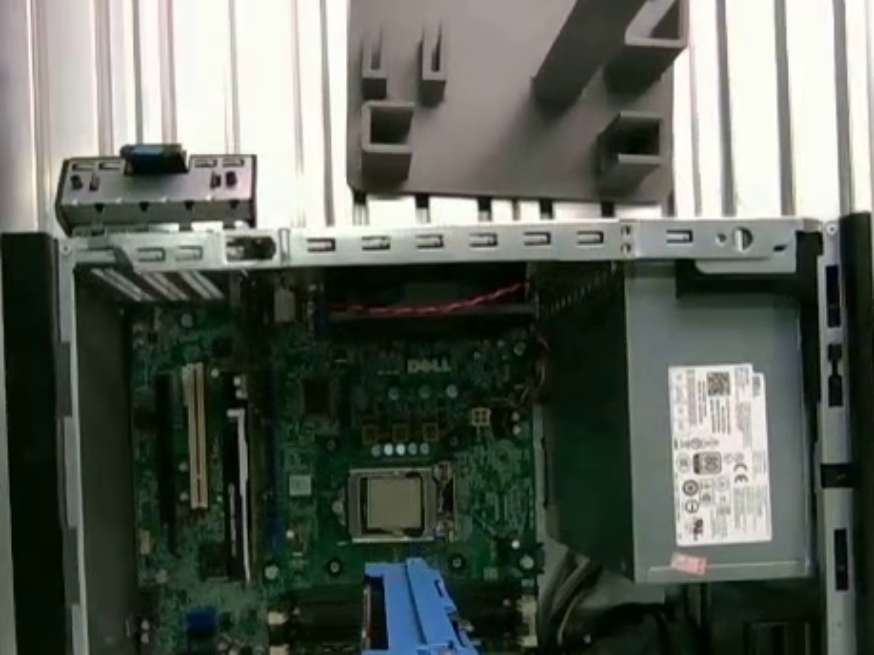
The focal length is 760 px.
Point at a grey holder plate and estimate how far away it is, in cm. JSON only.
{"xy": [501, 84], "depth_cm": 46.9}
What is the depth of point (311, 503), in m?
0.458
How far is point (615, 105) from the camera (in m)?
0.474
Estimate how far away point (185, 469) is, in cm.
44.4
